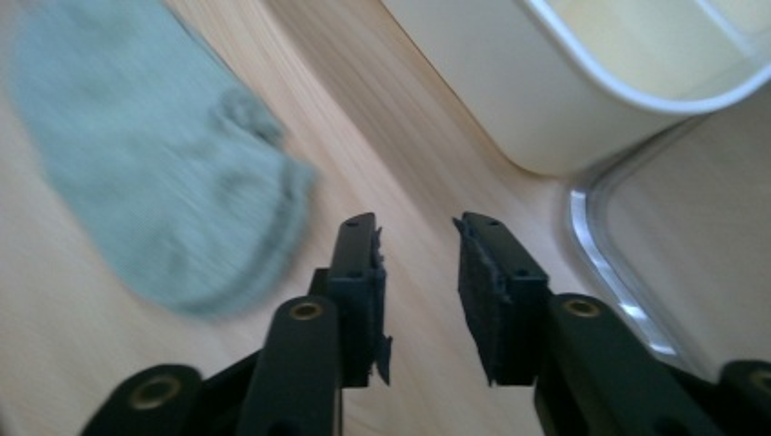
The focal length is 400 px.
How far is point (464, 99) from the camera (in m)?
0.164
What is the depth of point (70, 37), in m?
0.174
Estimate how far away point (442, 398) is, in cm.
15.1
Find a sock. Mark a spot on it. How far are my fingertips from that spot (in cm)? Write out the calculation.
Where the fingertips would meet: at (416, 240), depth: about 11.2 cm
Sock: at (155, 182), depth: about 16.3 cm
Forward = object depth - fingertip depth = 16.3 - 11.2 = 5.1 cm
Right of the fingertips: about -10.4 cm
Down from the fingertips: about -2.1 cm
Total distance = sqrt(forward^2 + right^2 + down^2) = sqrt(5.1^2 + (-10.4)^2 + (-2.1)^2) = 11.8 cm
